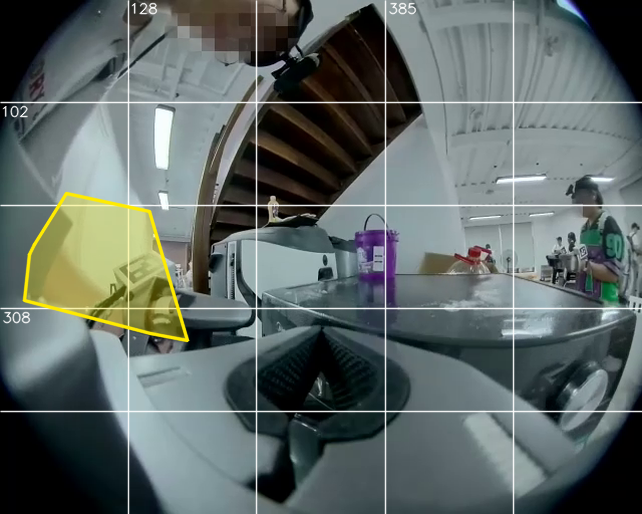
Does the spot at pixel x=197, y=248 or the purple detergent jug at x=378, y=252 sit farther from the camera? The spot at pixel x=197, y=248
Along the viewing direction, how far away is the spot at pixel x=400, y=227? 142.4 cm
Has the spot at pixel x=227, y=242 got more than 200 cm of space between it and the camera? No
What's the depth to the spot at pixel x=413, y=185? 132.9 cm
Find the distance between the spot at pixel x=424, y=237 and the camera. 129.3 cm
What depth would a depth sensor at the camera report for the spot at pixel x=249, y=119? 81.6 cm
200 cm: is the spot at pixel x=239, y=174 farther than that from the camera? No
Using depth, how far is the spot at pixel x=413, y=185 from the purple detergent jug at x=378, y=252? 130.7 cm
